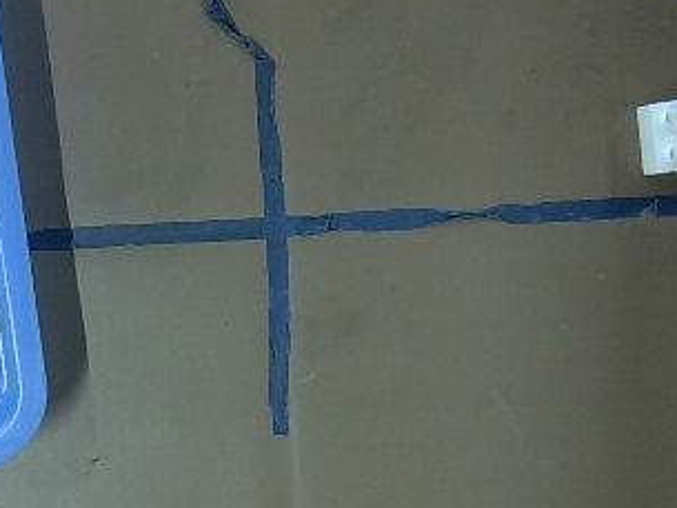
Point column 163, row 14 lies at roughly 48 centimeters from the camera.
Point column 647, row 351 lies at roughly 51 centimeters from the camera.
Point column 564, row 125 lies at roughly 50 centimeters from the camera.
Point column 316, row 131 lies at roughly 49 centimeters from the camera.
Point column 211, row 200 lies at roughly 49 centimeters from the camera.
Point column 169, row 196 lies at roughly 48 centimeters from the camera.
